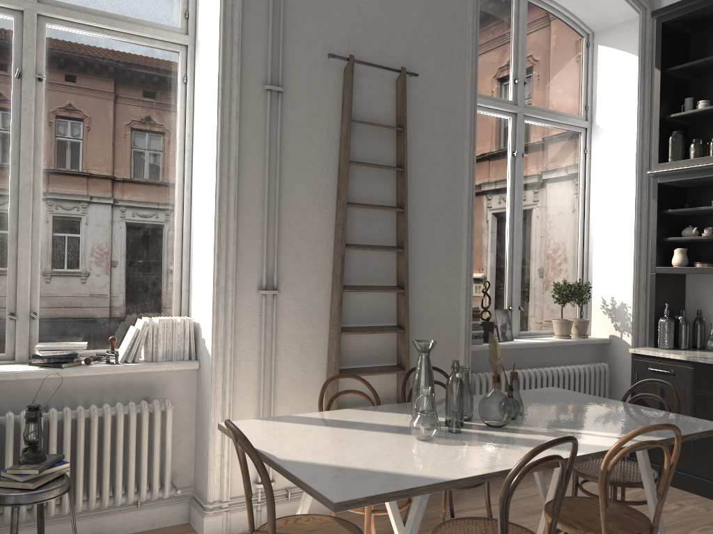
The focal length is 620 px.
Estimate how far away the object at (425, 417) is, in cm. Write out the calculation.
Opposite edges: (421, 387), (430, 440)
Physical size: about 22.9 cm
Size in the image = sqrt((430 - 421)^2 + (440 - 387)^2) = 54 px
Distance = focal length * physical size / size in the image = 620 * 22.9 / 54 = 262.9 cm
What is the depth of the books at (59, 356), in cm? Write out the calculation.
Opposite edges: (31, 356), (80, 355)
Physical size: about 26.1 cm
Size in the image = sqrt((80 - 31)^2 + (356 - 355)^2) = 49 px
Distance = focal length * physical size / size in the image = 620 * 26.1 / 49 = 330.2 cm
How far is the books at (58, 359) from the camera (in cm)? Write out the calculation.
Opposite edges: (31, 359), (79, 359)
Physical size: about 25.5 cm
Size in the image = 79 - 31 = 48 px
Distance = focal length * physical size / size in the image = 620 * 25.5 / 48 = 329.4 cm
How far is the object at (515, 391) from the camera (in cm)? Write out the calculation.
Opposite edges: (510, 371), (517, 415)
Physical size: about 23.0 cm
Size in the image = sqrt((517 - 510)^2 + (415 - 371)^2) = 45 px
Distance = focal length * physical size / size in the image = 620 * 23.0 / 45 = 316.9 cm
